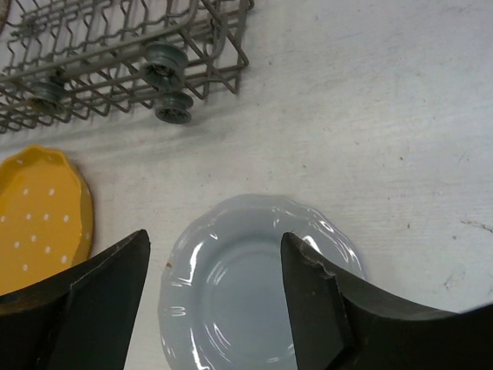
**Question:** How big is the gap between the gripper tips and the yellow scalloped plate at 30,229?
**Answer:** 0.297 m

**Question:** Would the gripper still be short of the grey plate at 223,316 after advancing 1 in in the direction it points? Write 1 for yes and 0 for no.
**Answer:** 0

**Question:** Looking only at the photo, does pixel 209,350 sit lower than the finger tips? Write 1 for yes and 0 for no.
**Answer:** 1

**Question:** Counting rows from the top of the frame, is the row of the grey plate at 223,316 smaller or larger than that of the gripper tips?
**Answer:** larger

